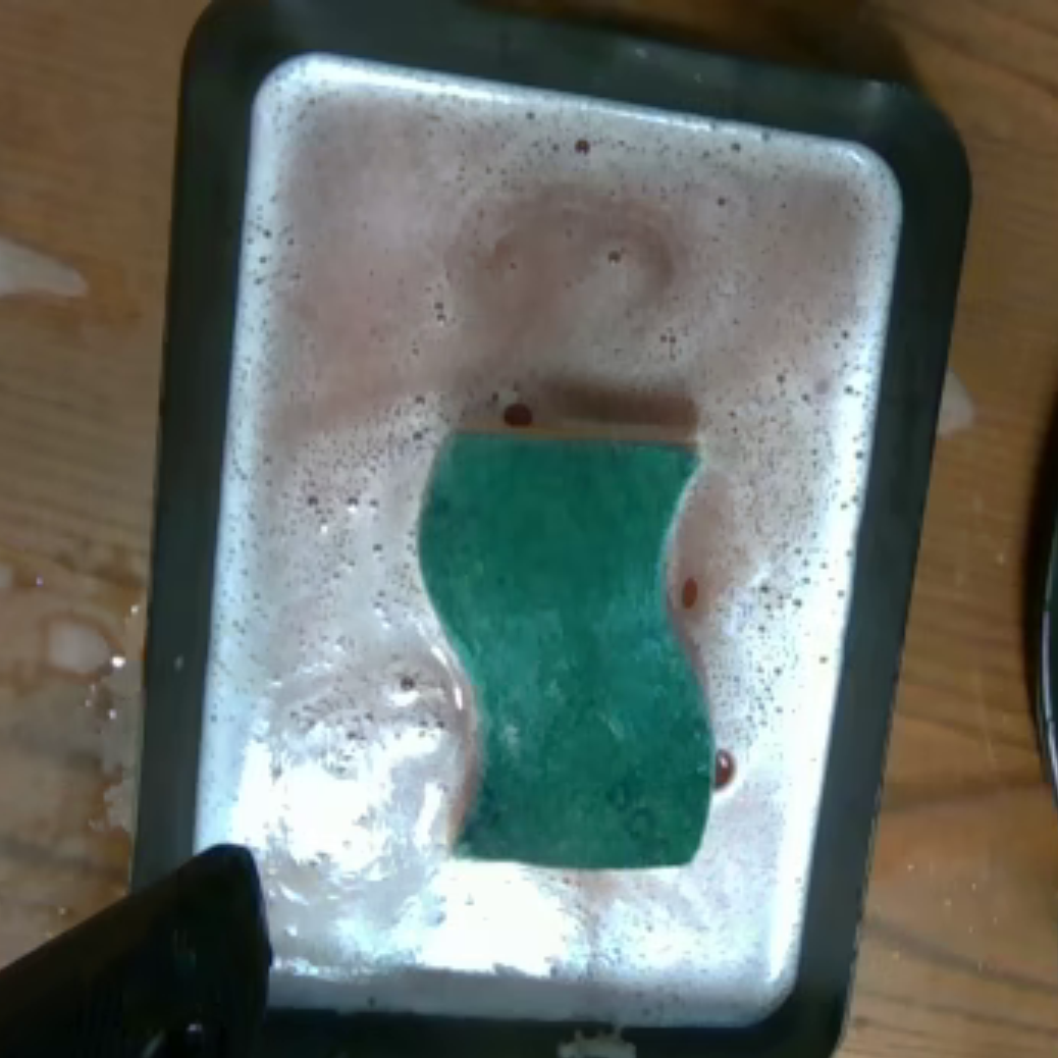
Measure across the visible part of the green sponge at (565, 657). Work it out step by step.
True size ≈ 11.2 cm
Endpoints: (554, 439), (577, 866)
Size in the image = √((577 - 554)² + (866 - 439)²) = 428 px
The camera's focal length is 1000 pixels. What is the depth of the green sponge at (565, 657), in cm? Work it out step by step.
Distance from the camera = focal length · true size / size in the image = 1000 · 11.2 / 428 = 26.2 cm
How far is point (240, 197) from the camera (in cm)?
24.6
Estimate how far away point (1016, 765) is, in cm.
31.1
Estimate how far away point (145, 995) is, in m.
0.07
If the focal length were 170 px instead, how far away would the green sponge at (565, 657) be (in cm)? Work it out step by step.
Distance from the camera = focal length · true size / size in the image = 170 · 11.2 / 428 = 4.4 cm
